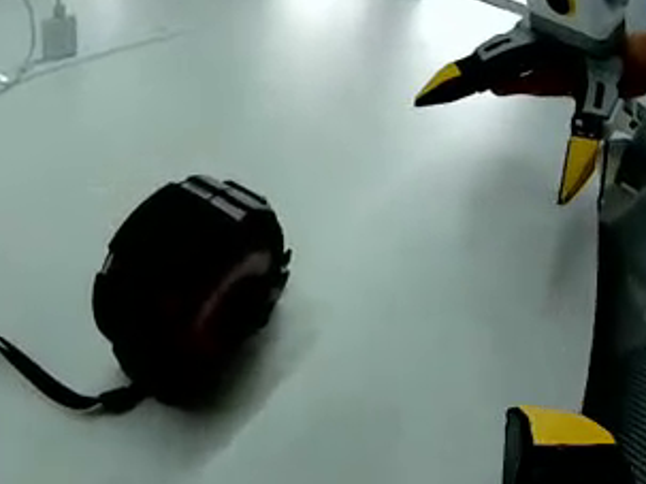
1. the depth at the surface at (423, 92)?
34.9 cm.
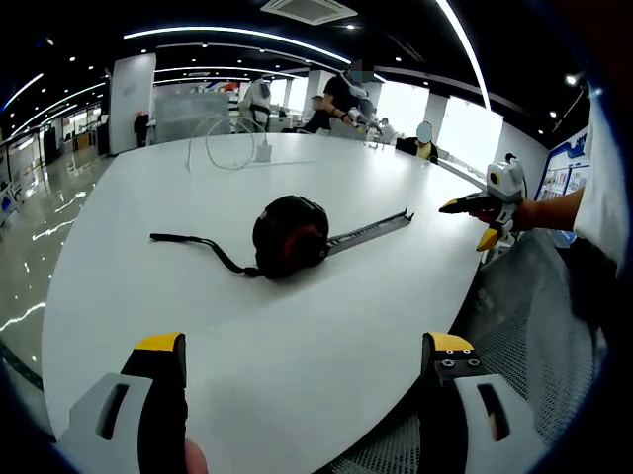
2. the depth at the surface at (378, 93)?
473.1 cm.
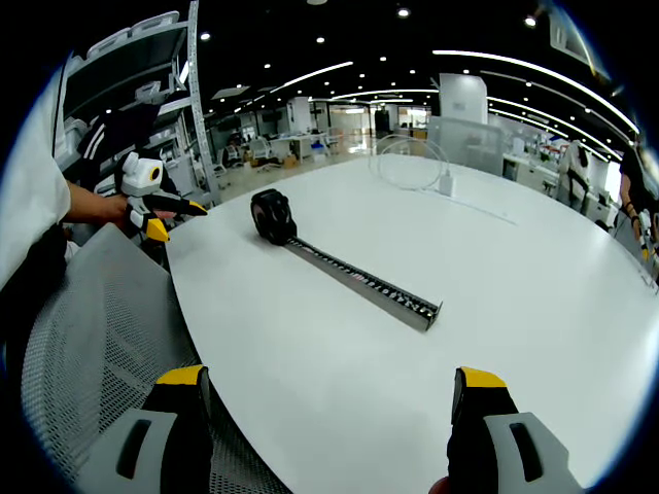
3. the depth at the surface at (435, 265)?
26.7 cm.
